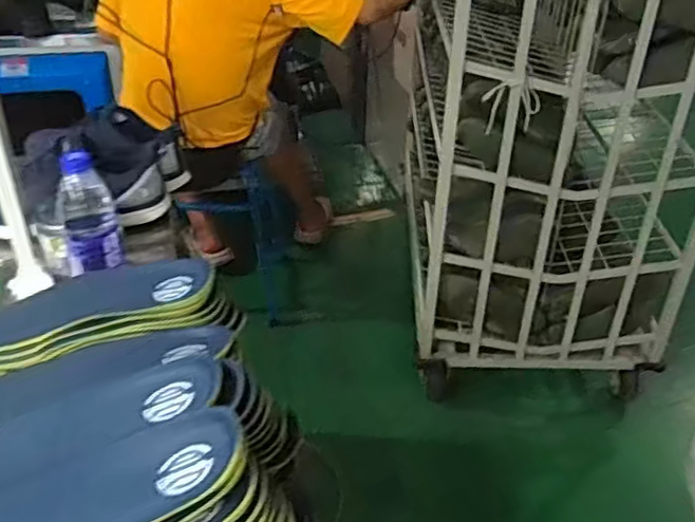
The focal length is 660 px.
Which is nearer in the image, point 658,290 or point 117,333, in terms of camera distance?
point 117,333

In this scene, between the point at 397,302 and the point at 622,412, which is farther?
the point at 397,302

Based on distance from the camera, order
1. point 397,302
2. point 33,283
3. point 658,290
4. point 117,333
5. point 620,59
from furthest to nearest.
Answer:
point 397,302, point 658,290, point 620,59, point 33,283, point 117,333

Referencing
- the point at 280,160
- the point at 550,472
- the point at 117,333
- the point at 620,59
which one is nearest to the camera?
the point at 117,333

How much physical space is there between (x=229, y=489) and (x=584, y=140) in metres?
1.637

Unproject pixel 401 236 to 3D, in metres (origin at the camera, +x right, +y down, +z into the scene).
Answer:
(0.177, -0.081, 2.099)

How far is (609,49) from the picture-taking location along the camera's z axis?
1148 mm

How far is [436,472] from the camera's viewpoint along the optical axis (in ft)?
5.505

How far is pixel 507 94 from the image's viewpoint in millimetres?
1216

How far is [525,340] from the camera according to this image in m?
1.585

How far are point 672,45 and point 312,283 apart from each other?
1.258m

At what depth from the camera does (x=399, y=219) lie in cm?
217.0

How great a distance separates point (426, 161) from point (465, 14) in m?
0.708

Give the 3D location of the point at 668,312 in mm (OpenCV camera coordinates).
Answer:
(797, 129, 1577)

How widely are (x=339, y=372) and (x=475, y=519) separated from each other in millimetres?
494

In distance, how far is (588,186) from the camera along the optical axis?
55.05 inches

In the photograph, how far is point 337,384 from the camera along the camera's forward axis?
1.785 meters

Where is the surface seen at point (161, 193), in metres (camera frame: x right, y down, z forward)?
(-0.290, -0.108, 1.075)

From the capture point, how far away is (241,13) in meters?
1.392

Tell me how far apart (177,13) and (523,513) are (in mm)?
1395

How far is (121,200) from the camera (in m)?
1.037

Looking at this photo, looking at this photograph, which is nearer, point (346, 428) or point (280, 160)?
point (346, 428)

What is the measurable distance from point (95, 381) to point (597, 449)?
4.434 ft
